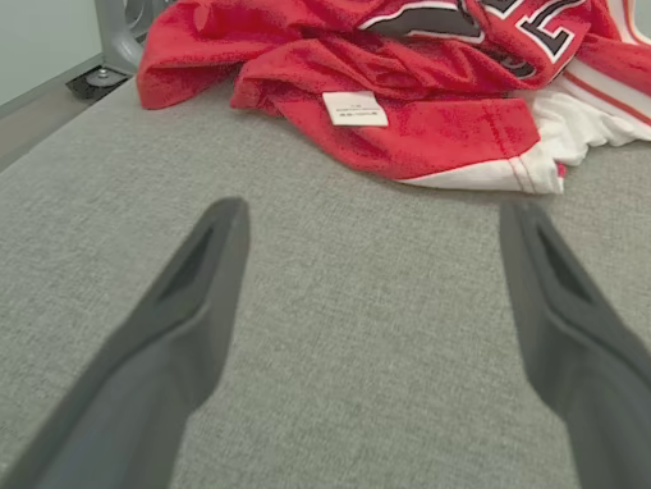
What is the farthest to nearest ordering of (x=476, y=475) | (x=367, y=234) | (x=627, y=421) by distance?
1. (x=367, y=234)
2. (x=476, y=475)
3. (x=627, y=421)

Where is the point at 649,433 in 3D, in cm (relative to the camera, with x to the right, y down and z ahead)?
(3.6, 2.1, 6.9)

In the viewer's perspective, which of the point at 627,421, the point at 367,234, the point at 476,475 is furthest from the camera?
the point at 367,234

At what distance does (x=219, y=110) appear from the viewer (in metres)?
0.305

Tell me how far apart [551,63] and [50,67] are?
26.32 inches

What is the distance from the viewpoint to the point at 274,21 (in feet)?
0.947

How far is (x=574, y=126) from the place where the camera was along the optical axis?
0.281m

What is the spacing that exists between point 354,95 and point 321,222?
7.2 centimetres

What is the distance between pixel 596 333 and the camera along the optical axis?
80 millimetres

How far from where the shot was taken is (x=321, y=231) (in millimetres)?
249

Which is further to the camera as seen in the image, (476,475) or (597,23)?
(597,23)

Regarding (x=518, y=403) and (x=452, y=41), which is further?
(x=452, y=41)

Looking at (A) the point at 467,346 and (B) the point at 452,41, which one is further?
(B) the point at 452,41

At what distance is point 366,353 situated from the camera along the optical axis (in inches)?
8.47

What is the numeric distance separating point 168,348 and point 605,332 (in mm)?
56

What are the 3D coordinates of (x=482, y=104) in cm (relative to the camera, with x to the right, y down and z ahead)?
(6.8, -6.1, 26.6)

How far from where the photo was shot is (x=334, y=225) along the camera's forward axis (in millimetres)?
252

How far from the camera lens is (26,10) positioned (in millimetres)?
689

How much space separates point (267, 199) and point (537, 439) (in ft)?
0.448

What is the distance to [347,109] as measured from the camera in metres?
0.280

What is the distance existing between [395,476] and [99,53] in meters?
0.779

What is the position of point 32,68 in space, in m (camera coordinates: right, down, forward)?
(-0.344, -0.207, 0.729)

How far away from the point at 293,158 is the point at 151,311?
201mm
